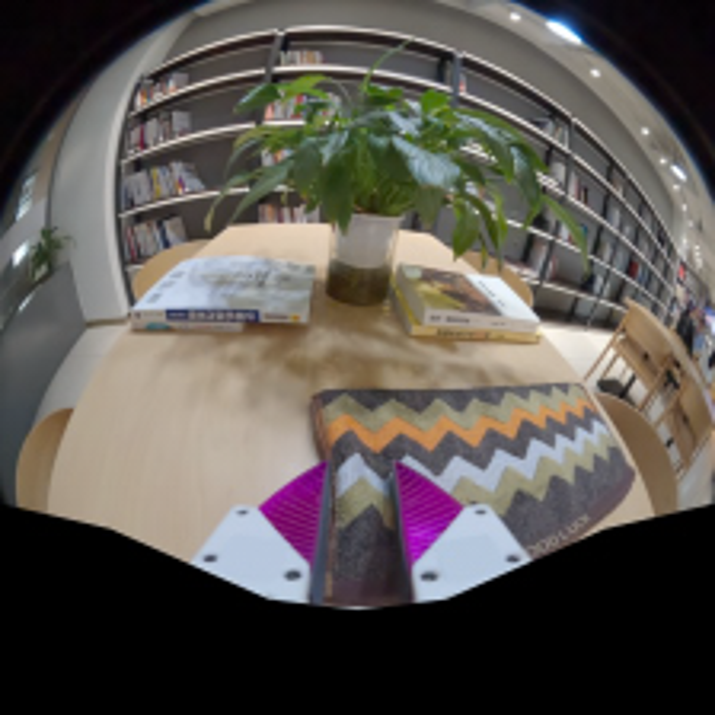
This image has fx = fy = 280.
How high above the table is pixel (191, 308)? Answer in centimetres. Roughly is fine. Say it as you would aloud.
three centimetres
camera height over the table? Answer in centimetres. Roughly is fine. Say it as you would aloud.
nineteen centimetres
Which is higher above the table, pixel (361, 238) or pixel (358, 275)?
pixel (361, 238)
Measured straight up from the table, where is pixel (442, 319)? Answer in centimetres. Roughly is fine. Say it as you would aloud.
three centimetres
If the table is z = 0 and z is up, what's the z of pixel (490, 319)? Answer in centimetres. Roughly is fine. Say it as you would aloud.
three centimetres
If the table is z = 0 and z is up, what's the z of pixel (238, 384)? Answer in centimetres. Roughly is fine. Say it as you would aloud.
zero centimetres
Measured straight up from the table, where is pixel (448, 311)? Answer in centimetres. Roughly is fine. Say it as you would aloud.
four centimetres
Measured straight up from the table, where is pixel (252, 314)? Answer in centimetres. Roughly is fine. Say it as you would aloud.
three centimetres
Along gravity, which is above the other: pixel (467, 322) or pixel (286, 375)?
pixel (467, 322)
